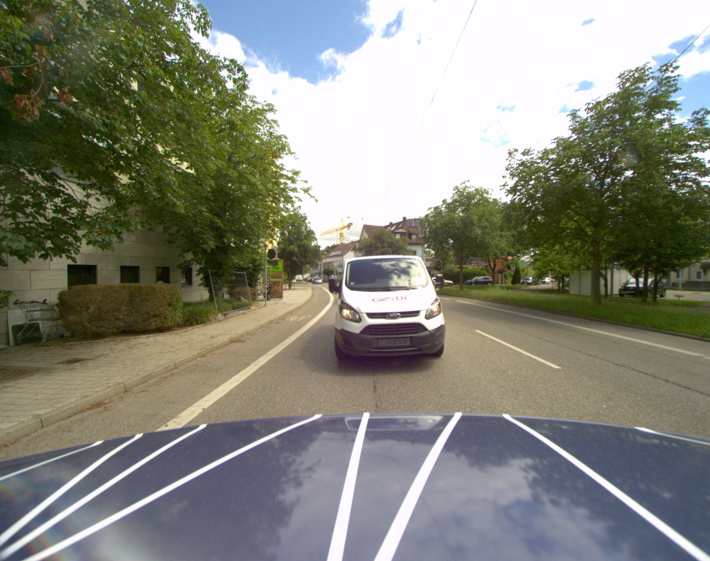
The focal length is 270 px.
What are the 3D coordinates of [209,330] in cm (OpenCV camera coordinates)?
(-486, 168, 941)

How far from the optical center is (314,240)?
34.7m

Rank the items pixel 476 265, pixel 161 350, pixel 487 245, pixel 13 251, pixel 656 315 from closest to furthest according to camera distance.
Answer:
pixel 13 251 → pixel 161 350 → pixel 656 315 → pixel 487 245 → pixel 476 265

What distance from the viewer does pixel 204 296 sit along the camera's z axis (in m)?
14.6

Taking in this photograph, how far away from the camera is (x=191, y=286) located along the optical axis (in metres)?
13.5

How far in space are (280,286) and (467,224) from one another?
15.9 metres

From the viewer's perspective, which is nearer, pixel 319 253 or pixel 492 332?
pixel 492 332

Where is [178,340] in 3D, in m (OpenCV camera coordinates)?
(-4.93, 1.69, 7.93)

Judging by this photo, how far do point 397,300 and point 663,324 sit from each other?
8.45 metres

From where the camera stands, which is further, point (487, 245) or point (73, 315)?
point (487, 245)

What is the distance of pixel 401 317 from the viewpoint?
4283 millimetres

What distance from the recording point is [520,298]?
15.2 m

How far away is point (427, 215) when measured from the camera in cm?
2194

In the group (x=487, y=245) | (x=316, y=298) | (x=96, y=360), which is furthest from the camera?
(x=316, y=298)

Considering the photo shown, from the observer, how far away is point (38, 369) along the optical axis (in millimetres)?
5663

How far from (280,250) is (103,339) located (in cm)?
3136

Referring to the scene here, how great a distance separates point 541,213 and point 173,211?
13326 millimetres

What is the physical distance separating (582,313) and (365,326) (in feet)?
32.9

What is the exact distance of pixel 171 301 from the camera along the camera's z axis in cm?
830

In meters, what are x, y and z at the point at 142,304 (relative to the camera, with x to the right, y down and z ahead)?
(-5.86, 0.67, 7.87)

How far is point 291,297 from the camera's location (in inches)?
867

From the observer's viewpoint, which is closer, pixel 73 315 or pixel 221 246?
pixel 73 315

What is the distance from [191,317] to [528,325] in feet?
37.1
